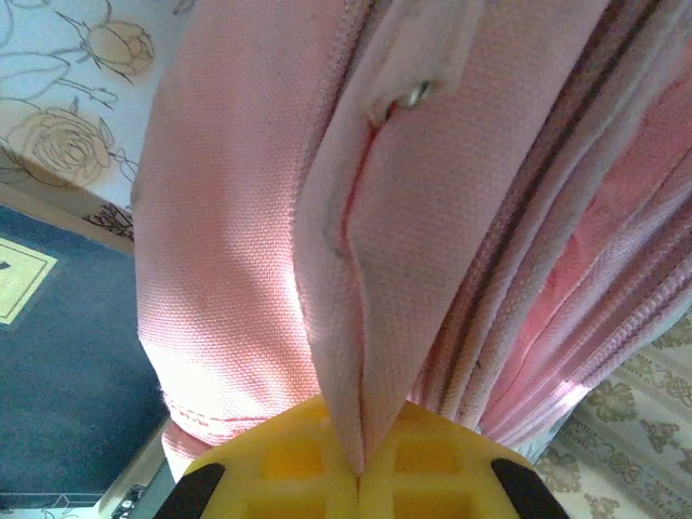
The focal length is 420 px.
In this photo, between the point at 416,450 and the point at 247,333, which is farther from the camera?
the point at 247,333

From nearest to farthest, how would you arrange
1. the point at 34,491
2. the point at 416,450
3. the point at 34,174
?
the point at 416,450 → the point at 34,174 → the point at 34,491

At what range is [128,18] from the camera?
5.36 inches

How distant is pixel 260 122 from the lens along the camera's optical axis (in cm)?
9.6

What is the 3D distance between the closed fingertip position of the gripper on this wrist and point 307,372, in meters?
0.017

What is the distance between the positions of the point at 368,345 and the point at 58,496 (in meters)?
0.202

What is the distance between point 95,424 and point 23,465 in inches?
1.15

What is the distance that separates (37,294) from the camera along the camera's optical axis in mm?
146

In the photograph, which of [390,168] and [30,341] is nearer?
[390,168]

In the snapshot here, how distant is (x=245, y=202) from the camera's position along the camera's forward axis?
0.099 m

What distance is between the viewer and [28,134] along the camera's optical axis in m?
0.135

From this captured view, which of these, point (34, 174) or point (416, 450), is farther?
point (34, 174)

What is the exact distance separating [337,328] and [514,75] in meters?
0.053

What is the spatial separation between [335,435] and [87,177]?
135mm

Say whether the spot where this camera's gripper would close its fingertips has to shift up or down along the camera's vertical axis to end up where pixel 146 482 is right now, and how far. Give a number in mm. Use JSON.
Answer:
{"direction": "down", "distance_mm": 80}

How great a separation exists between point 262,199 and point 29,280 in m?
0.103

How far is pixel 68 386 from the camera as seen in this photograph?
0.168 metres

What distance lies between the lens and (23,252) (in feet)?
0.452

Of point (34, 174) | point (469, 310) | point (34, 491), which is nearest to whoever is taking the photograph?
point (469, 310)

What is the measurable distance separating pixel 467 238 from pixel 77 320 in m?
0.152

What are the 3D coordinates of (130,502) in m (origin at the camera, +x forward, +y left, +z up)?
(0.215, 0.113, -0.125)

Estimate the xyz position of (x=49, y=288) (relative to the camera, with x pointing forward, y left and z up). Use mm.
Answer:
(148, 106, -10)

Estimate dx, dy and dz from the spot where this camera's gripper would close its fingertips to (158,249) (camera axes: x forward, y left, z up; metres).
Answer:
(0.014, 0.051, 0.037)

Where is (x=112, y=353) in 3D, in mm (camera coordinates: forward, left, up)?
(171, 97, -38)

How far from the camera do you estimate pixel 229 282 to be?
0.102 metres

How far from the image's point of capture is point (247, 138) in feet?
0.321

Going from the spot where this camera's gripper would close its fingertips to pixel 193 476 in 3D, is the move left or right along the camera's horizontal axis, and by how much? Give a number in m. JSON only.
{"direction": "left", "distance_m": 0.025}
